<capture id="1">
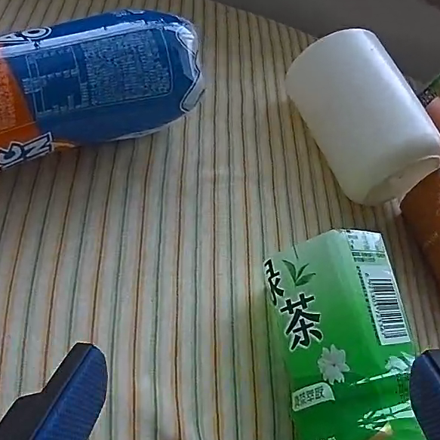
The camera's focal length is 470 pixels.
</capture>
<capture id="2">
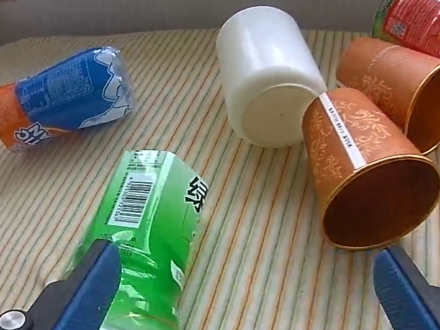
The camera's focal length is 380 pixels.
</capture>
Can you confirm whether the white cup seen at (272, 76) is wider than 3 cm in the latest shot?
yes

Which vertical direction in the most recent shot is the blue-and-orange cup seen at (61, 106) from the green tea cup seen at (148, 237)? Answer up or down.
up

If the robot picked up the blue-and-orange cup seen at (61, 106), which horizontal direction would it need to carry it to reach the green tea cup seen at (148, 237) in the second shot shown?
right

